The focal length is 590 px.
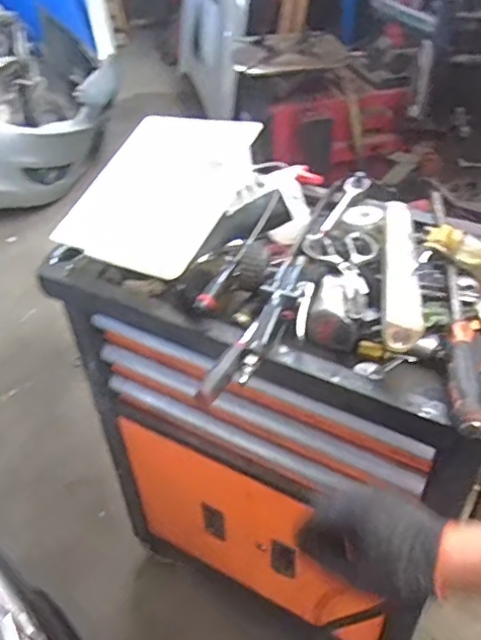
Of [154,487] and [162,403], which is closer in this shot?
[162,403]

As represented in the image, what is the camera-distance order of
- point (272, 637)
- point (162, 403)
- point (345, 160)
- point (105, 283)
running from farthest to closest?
point (345, 160)
point (272, 637)
point (162, 403)
point (105, 283)

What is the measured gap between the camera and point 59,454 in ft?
6.711

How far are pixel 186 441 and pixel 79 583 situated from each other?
0.740 m

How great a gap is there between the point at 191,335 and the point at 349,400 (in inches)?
9.87

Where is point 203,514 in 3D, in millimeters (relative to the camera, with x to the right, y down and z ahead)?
(-79, 412, 1219)

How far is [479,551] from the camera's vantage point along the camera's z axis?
464 millimetres

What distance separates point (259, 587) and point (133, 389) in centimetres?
55.6

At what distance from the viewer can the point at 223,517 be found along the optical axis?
118.9cm

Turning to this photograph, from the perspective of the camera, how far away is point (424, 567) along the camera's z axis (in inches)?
19.17

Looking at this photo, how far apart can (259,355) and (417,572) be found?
0.335m

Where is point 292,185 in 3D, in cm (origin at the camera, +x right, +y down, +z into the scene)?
(9.5, -24.8, 110.1)

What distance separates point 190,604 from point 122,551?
0.242 metres

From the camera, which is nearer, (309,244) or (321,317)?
(321,317)

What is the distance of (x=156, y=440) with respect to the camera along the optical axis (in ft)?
3.686

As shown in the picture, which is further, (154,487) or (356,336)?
(154,487)

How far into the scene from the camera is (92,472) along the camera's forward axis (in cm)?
203.7

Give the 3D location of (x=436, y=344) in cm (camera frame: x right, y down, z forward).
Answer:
(26.6, 3.3, 79.8)

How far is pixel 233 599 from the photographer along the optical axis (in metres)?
1.524

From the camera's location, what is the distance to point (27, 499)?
5.830 ft

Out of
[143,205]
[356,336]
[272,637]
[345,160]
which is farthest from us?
[345,160]

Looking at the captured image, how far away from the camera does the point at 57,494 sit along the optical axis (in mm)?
1909

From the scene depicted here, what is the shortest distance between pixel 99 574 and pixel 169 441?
2.232ft
